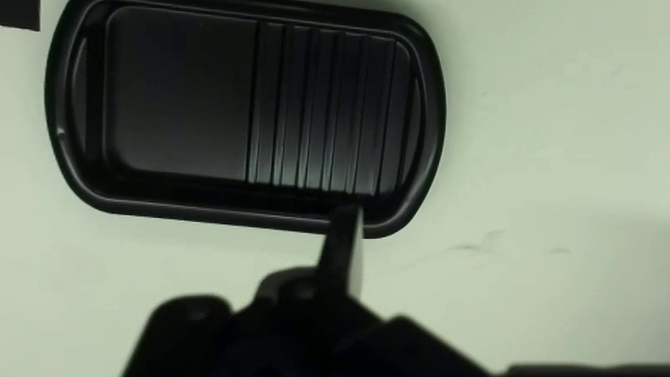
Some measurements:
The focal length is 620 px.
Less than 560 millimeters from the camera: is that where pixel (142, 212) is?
Yes.

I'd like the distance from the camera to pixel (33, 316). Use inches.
19.4 inches.

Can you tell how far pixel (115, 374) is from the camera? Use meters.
0.502 meters.

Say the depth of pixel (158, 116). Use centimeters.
44.3 centimeters.

